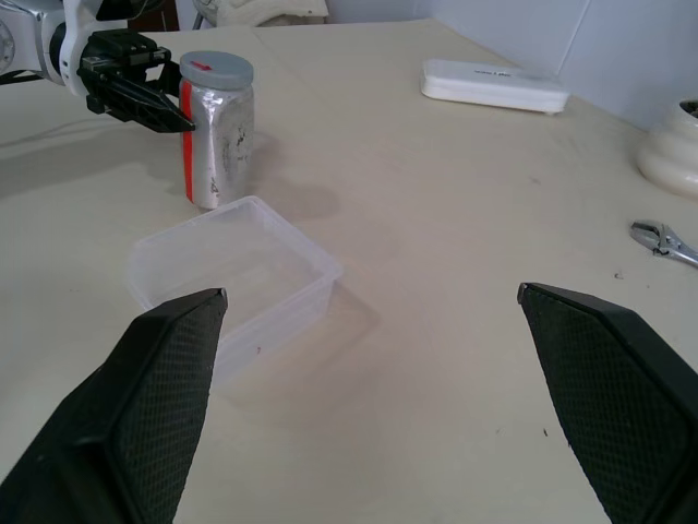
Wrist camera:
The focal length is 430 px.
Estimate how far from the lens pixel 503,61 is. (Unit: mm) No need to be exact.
778
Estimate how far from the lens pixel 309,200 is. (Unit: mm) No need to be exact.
412
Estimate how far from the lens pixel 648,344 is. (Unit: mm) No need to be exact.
67
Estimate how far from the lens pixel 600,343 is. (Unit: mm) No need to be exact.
73
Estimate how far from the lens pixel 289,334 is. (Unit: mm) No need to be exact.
291
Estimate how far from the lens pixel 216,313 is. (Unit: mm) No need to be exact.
97
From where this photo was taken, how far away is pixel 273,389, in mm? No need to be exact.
266
